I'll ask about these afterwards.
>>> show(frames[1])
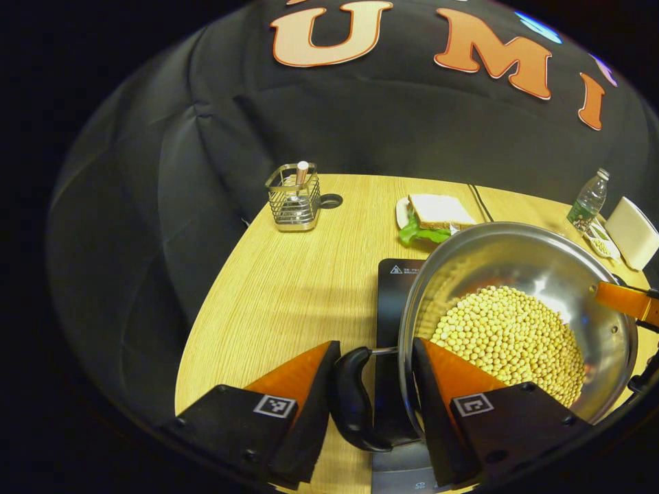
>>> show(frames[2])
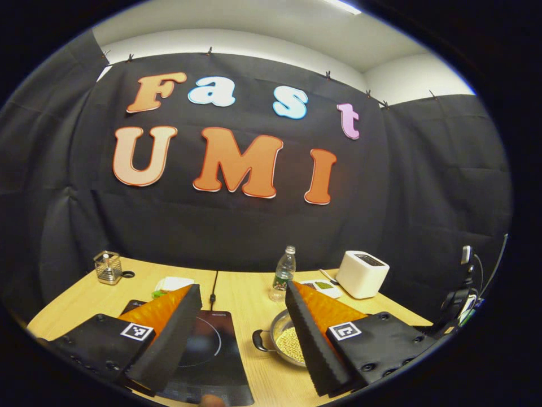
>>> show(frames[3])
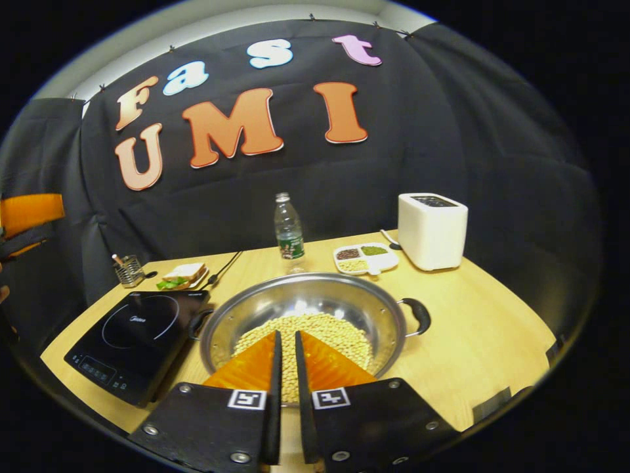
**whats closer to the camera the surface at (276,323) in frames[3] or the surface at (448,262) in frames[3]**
the surface at (276,323) in frames[3]

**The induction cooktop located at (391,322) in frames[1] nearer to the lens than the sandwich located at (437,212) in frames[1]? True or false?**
true

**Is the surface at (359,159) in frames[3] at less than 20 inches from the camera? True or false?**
false

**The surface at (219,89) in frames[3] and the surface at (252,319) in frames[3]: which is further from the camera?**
the surface at (219,89) in frames[3]

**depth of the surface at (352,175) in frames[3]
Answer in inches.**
29.0 inches

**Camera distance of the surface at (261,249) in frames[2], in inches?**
28.7 inches

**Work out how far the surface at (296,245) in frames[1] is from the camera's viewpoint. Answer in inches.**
14.1 inches

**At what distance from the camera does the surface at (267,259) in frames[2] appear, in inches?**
29.4 inches

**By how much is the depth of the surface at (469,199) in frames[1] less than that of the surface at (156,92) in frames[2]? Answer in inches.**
4.9 inches

